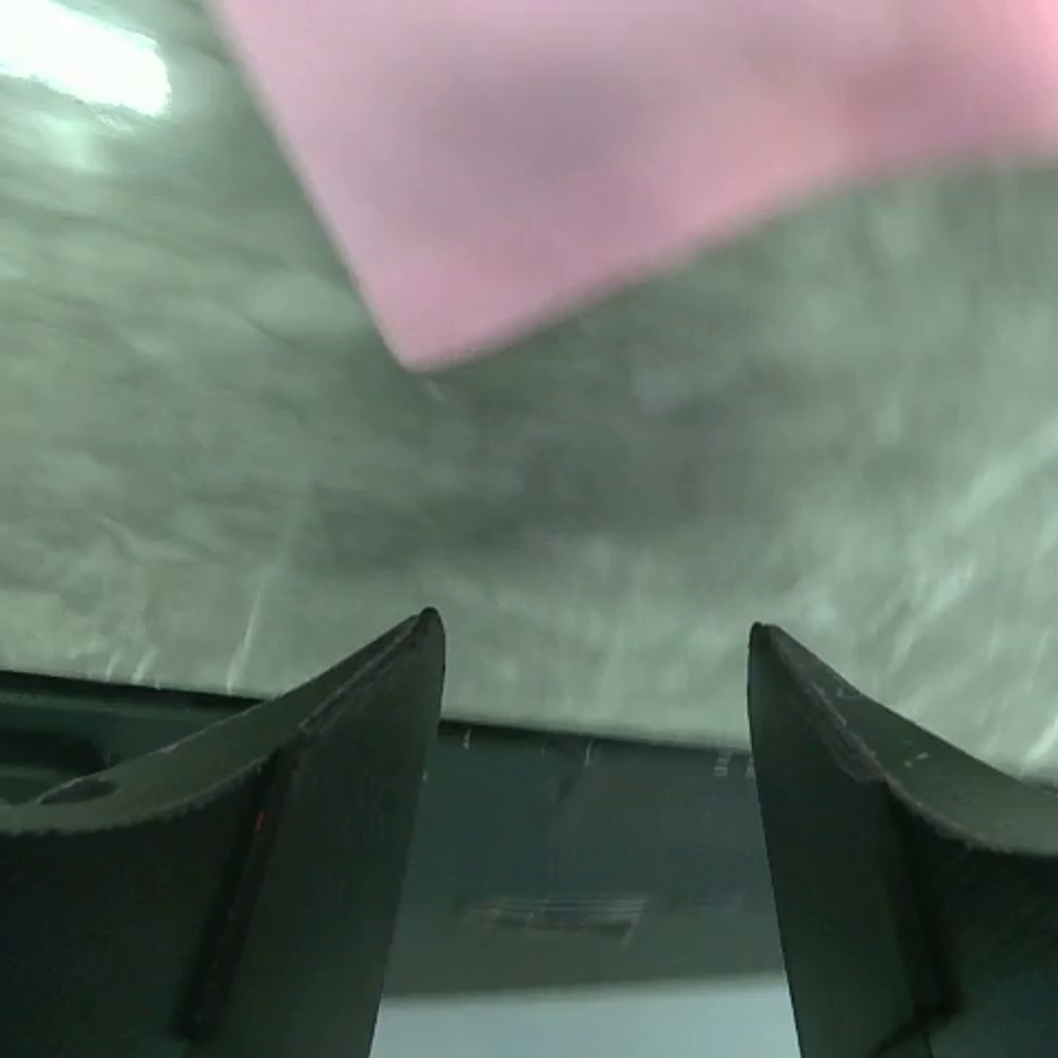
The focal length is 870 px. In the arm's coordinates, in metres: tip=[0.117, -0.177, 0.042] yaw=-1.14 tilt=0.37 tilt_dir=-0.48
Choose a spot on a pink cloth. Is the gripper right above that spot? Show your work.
Pink cloth: at (505, 159)
Where the gripper would land: (549, 521)
Error right in the picture ≈ -0.004 m
Error up in the picture ≈ 0.071 m
Picture right, in the arm's axes = (cos(yaw), sin(yaw)) = (cos(-1.14), sin(-1.14)) = (0.418, -0.909)
Picture up, in the arm's axes = (-sin(yaw), cos(yaw)) = (0.909, 0.418)
Move = error right × picture right + error up × picture up = -0.004 × (0.418, -0.909) + 0.071 × (0.909, 0.418) = (0.063, 0.033) m
New position = tip + move = (0.117, -0.177) + (0.063, 0.033) = (0.180, -0.144) m
Length of the move = √(0.063² + 0.033²) = 0.071 m
Lined up (within 0.02 m)? 0.071 ≥ 0.02, so no
